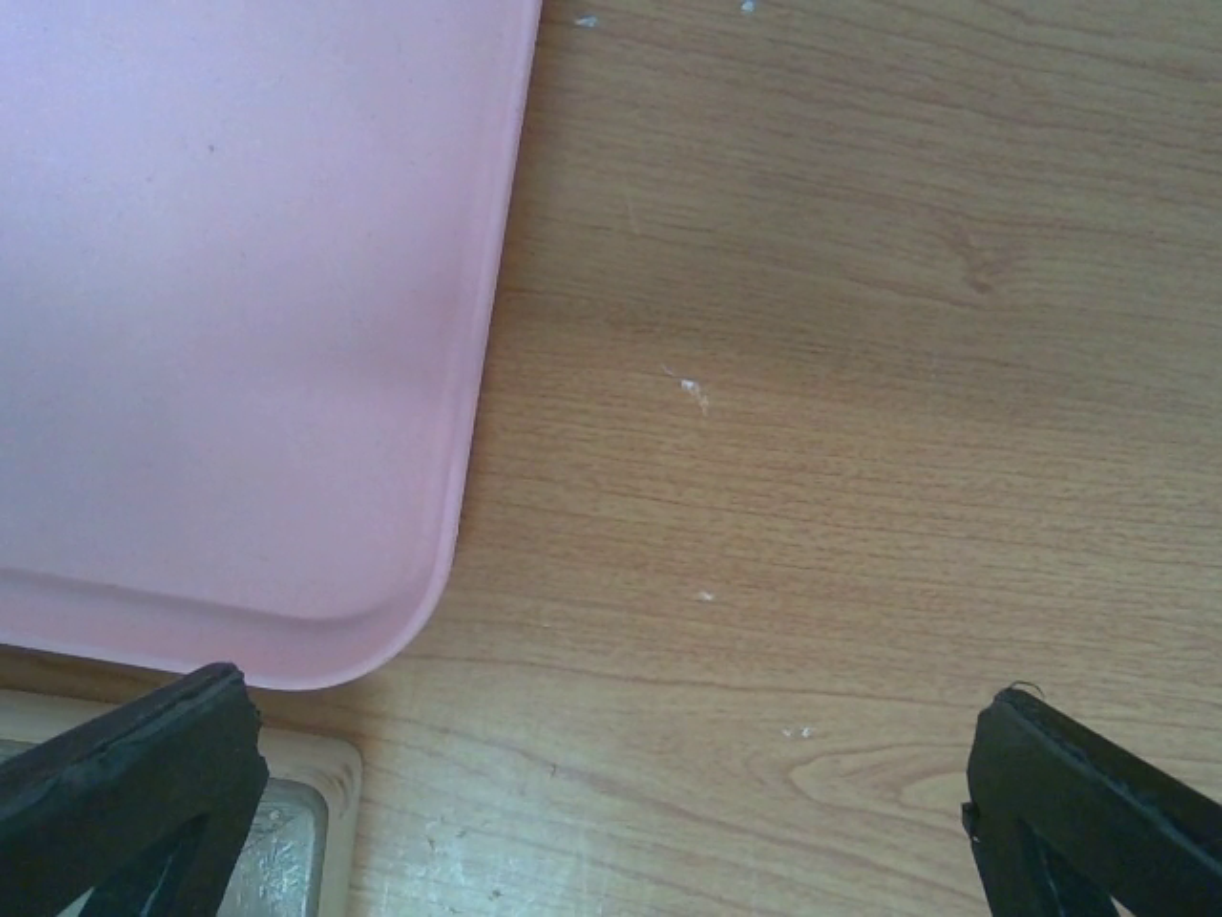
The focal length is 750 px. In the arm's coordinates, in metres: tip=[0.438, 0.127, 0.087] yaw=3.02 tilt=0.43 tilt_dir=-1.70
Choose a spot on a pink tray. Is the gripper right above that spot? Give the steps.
Pink tray: pixel (256, 191)
Spot straight below the gripper: (621, 599)
Offset right in the image ≈ -0.080 m
Offset up in the image ≈ 0.090 m
Image right, in the arm's axes = (cos(yaw), sin(yaw)) = (cos(3.02), sin(3.02)) = (-0.993, 0.121)
Image up, in the arm's axes = (-sin(yaw), cos(yaw)) = (-0.121, -0.993)
Move = offset right · image right + offset up · image up = -0.080 · (-0.993, 0.121) + 0.090 · (-0.121, -0.993) = (0.069, -0.099) m
Goal = tip + move = (0.438, 0.127) + (0.069, -0.099) = (0.507, 0.028) m
Distance to move = √(0.069² + (-0.099)²) = 0.121 m
Lined up (within 0.02 m)? 0.121 ≥ 0.02, so no
